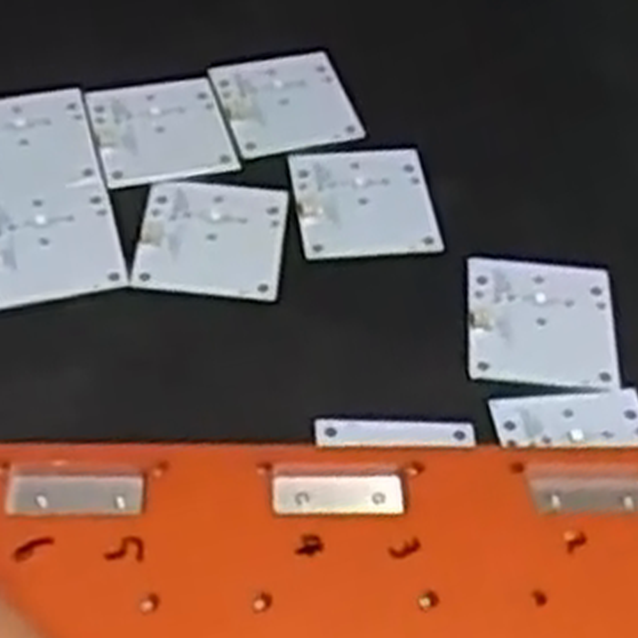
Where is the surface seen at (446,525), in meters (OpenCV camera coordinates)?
(0.029, 0.046, 0.293)

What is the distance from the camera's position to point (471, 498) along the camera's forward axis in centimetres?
29.7

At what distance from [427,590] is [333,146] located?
188 millimetres

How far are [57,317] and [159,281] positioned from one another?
0.104ft

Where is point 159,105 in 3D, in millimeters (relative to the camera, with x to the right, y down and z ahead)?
(-55, -73, 438)

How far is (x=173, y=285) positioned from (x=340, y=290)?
5.1 cm

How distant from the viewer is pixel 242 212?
40.6 cm

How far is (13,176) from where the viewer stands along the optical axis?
0.412 m

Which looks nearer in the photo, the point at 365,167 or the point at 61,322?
the point at 61,322

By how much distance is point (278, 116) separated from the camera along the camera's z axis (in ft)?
1.432

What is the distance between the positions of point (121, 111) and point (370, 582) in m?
0.210

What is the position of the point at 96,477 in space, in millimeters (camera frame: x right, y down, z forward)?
(-51, 36, 302)

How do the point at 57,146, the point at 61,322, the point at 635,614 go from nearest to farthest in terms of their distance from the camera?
the point at 635,614 → the point at 61,322 → the point at 57,146

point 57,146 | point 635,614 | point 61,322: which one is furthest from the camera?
point 57,146

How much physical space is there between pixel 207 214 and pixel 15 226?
5.9 centimetres

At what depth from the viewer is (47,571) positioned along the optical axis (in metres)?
0.283

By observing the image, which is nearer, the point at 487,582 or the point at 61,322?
the point at 487,582

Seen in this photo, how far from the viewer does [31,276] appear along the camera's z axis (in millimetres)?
388

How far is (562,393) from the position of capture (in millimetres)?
369

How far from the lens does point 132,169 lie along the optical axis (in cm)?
41.6

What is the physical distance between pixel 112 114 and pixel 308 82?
0.226ft

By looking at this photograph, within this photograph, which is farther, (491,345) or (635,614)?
(491,345)

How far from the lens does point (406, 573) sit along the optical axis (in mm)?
287
